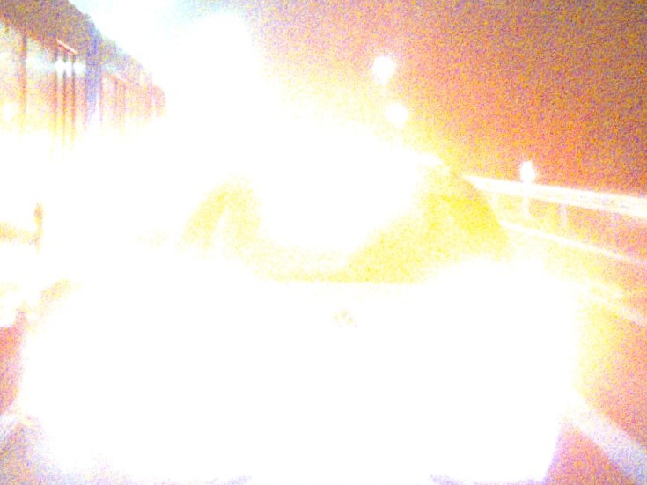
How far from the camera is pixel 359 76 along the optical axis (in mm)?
5085

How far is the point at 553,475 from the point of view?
5159 mm

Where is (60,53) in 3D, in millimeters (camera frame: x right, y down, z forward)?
(-2271, -1554, 12158)

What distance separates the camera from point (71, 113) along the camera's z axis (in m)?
12.8

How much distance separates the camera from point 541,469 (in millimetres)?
5230

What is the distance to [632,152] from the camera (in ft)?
121

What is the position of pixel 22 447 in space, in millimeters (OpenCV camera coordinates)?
(-1544, 999, 7339)

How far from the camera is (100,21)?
16.0 m

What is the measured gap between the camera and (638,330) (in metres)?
12.5

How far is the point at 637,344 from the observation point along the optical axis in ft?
37.9

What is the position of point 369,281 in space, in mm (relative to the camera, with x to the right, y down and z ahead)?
(165, 132, 5169)

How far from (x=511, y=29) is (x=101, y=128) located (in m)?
42.3

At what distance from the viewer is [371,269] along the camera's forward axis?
5.21 metres

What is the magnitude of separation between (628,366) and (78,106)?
596 cm
